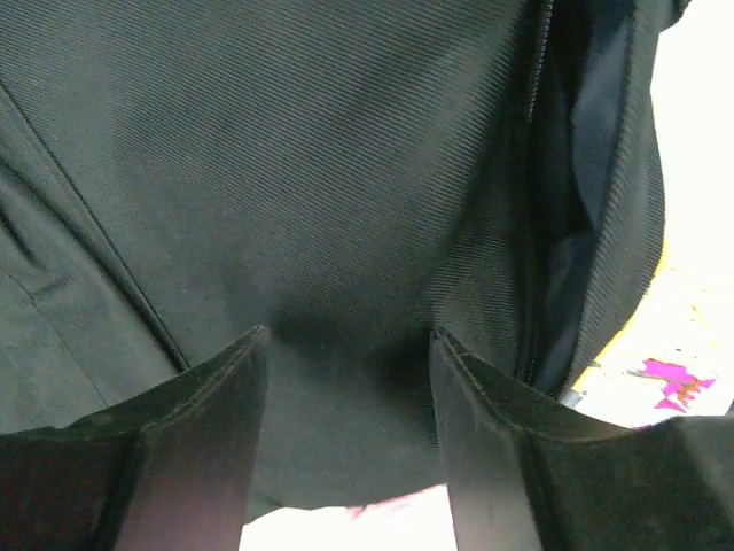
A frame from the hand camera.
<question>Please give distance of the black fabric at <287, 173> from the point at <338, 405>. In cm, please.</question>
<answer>~8.5 cm</answer>
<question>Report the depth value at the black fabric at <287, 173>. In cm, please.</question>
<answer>~13.6 cm</answer>
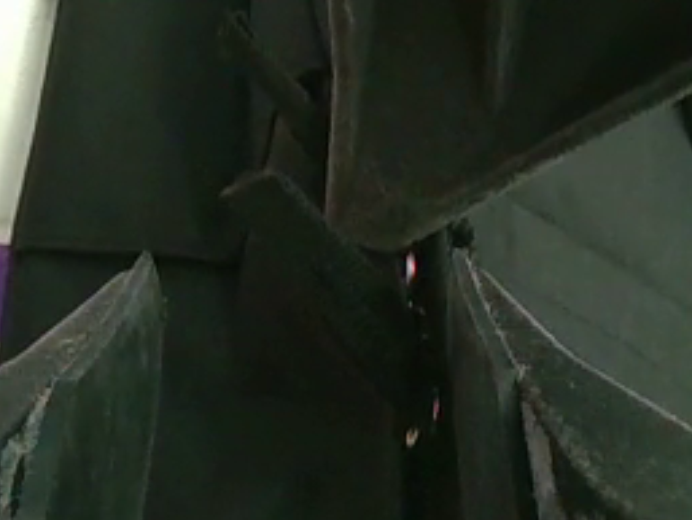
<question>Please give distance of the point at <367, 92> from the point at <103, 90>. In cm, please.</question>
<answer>~11.8 cm</answer>
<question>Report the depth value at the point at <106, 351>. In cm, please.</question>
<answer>~11.8 cm</answer>
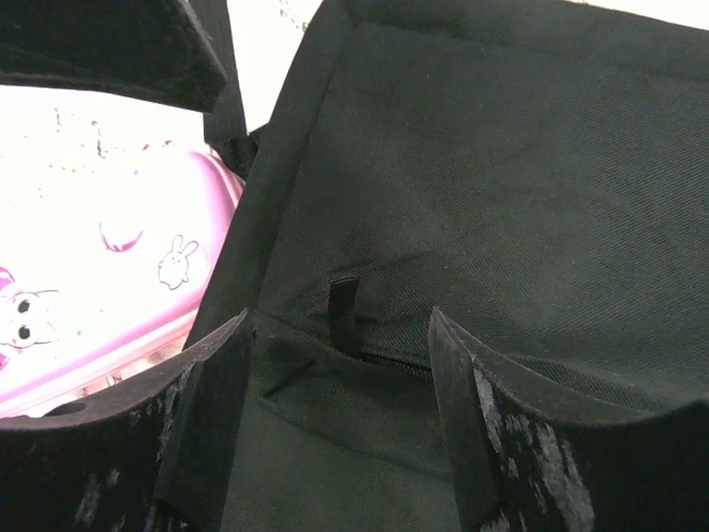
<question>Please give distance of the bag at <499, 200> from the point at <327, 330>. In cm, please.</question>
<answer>~8.9 cm</answer>
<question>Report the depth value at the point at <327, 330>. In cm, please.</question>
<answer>~17.7 cm</answer>
